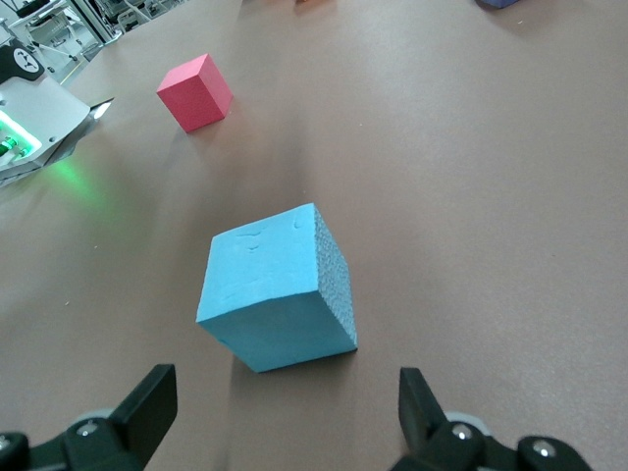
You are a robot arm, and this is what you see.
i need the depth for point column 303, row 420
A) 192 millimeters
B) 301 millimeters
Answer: A) 192 millimeters
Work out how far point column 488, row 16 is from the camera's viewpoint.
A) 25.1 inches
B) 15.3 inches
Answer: B) 15.3 inches
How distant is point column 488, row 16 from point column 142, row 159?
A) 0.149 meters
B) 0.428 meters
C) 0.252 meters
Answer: B) 0.428 meters
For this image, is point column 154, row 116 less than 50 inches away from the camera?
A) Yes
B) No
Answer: A) Yes
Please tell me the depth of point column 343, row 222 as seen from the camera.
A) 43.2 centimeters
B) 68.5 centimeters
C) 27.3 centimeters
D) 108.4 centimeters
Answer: C) 27.3 centimeters
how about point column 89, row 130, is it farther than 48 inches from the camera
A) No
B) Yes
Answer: A) No
